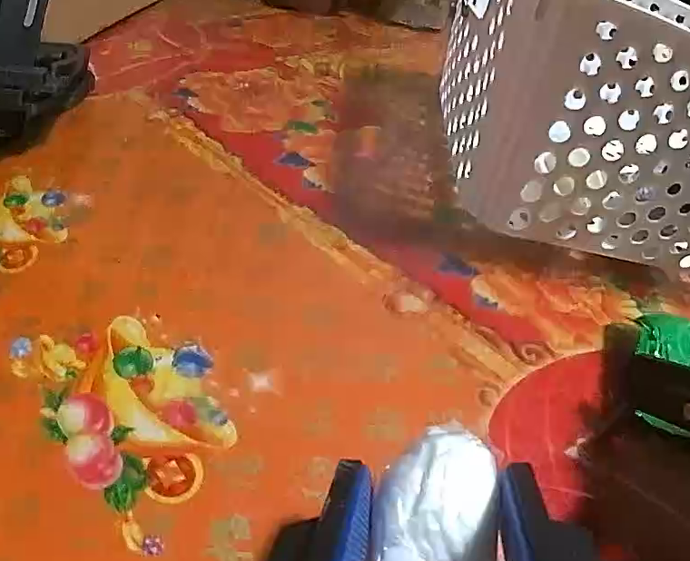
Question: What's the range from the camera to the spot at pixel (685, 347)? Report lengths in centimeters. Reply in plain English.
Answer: The spot at pixel (685, 347) has a depth from the camera of 19.2 centimetres.

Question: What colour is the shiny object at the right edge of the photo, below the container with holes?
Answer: The shiny object at the right edge is green.

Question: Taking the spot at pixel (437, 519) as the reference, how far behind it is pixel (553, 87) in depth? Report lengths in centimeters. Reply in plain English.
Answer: Along the optical axis, pixel (553, 87) lies beyond the spot at pixel (437, 519) by 7.7 centimetres.

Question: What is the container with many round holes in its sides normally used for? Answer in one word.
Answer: Storage

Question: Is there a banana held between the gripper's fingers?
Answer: No, the gripper is holding something shiny and silvery.

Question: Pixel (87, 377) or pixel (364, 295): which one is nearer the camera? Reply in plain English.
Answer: Checking pixel (87, 377) against pixel (364, 295), the one with less depth is pixel (87, 377).

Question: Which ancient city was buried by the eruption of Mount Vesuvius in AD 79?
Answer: Pompeii

